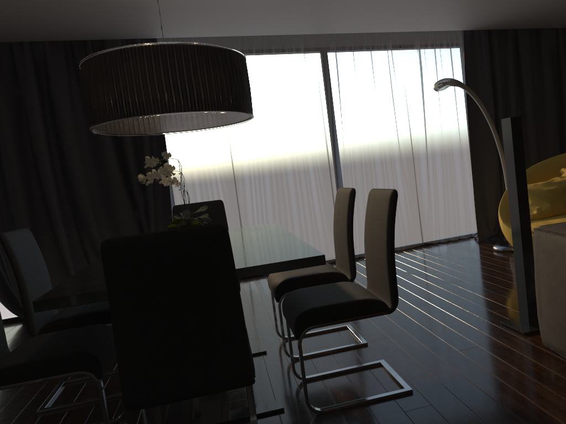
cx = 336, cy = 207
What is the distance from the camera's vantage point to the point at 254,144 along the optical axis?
533 centimetres

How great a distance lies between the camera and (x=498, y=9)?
16.1 ft

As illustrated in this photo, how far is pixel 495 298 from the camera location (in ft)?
11.8

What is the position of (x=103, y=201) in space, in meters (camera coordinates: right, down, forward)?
(-2.26, -0.05, 4.73)

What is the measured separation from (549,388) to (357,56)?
442 centimetres

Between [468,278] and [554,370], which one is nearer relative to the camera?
[554,370]

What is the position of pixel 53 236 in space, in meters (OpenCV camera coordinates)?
(-2.64, 0.27, 4.53)

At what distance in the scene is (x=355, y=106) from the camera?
567 cm

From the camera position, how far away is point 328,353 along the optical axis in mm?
2911

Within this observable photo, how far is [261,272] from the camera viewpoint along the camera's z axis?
1859 millimetres

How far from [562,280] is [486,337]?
76cm

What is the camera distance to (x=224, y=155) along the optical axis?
17.2 feet

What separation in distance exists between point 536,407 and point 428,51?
4.88 metres

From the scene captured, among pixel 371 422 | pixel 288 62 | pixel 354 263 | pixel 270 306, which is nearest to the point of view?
pixel 371 422

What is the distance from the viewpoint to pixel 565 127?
20.7 feet

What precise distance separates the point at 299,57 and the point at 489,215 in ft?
9.62

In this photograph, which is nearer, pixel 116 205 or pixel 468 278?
pixel 468 278

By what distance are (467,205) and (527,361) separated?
13.1ft

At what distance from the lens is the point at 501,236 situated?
6.19 meters

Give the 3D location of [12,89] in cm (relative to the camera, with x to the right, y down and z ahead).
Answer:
(-294, -107, 442)

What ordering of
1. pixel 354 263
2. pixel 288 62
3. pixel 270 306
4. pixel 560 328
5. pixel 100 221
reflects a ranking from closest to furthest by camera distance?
pixel 560 328 → pixel 354 263 → pixel 270 306 → pixel 100 221 → pixel 288 62

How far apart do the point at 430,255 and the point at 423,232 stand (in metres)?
0.65

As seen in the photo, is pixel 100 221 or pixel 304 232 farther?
pixel 304 232
